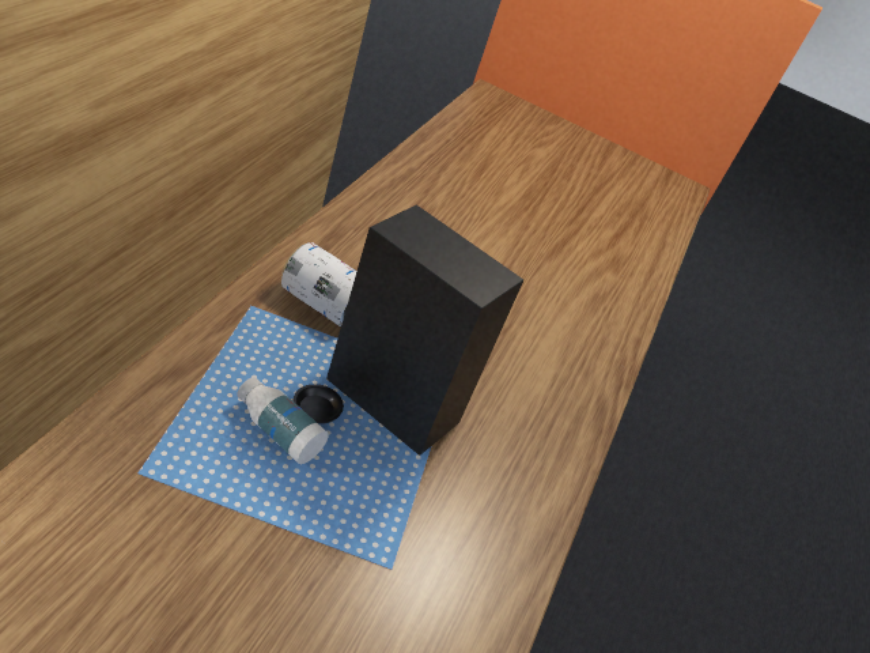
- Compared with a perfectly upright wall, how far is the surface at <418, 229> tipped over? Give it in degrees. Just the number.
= 90
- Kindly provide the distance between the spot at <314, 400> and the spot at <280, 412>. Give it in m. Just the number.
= 0.09
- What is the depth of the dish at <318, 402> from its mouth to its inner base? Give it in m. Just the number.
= 0.01
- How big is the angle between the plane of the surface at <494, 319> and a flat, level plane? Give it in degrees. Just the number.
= 90
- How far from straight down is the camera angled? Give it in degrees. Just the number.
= 51
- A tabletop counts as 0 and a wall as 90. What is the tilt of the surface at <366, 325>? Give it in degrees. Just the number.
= 90
